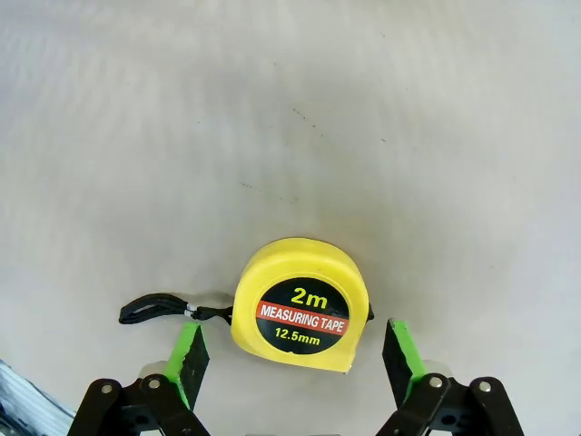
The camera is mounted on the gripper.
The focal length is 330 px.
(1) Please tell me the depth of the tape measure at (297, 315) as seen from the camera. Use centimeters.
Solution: About 13.4 cm.
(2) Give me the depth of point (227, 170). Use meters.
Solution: Somewhere near 0.138 m.
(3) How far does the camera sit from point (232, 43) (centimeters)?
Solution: I'd estimate 12.1 cm.
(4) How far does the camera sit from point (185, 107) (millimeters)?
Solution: Depth: 130 mm.
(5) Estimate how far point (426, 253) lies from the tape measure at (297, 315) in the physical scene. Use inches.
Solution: It's about 2.6 in.
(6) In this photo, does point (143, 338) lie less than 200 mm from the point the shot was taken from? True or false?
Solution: True
